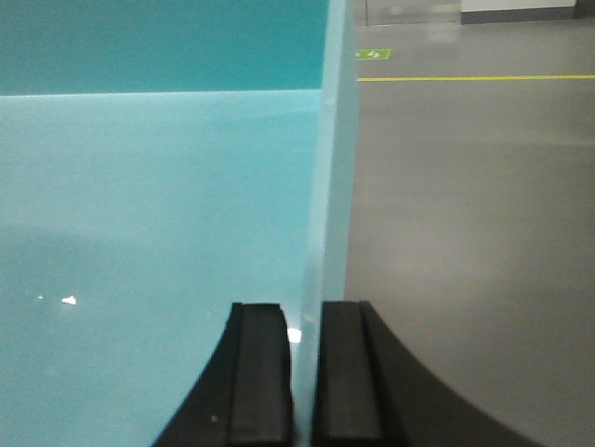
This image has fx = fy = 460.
<question>How far off is pixel x=181, y=369 from whoever took this picture?</question>
<answer>About 18.9cm.</answer>
<question>In terms of depth, which comes first from the camera: the cyan bin @ x=149, y=241 or pixel x=85, y=421?</question>
<answer>Pixel x=85, y=421.</answer>
<question>Compute the norm of the vector from pixel x=70, y=247 to the cyan bin @ x=149, y=241.</question>
<answer>About 4.0cm.</answer>
<question>Report the depth value at pixel x=233, y=423.</question>
<answer>About 7.4cm.</answer>
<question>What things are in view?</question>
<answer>A light-blue container, black gripper fingers, a grey floor, a yellow line and a green marking</answer>
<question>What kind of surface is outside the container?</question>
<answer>A smooth grey floor</answer>
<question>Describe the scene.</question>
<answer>A black two-fingered gripper is at the rim of a smooth light-blue container, which looks empty apart from small bright reflections. Beyond the container is a grey floor with a yellow line and a small green marking.</answer>
